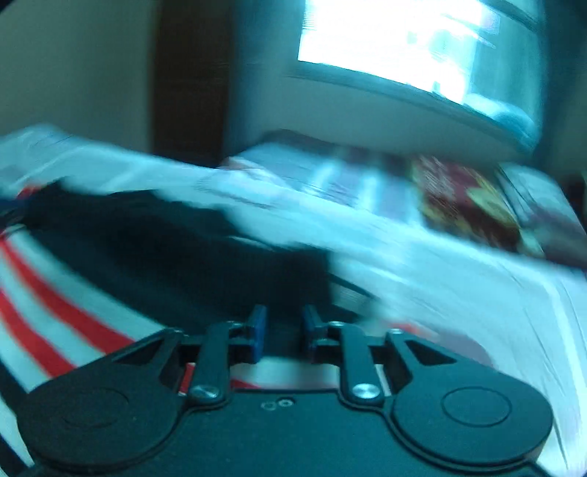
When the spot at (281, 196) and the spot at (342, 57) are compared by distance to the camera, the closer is the spot at (281, 196).
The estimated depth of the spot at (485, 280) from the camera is 0.8 feet.
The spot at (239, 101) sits 4.9 feet from the camera.
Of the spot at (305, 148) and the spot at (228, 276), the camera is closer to the spot at (228, 276).
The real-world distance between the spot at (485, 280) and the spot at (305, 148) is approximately 4.2 feet.
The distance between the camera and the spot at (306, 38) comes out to 4.4 feet.
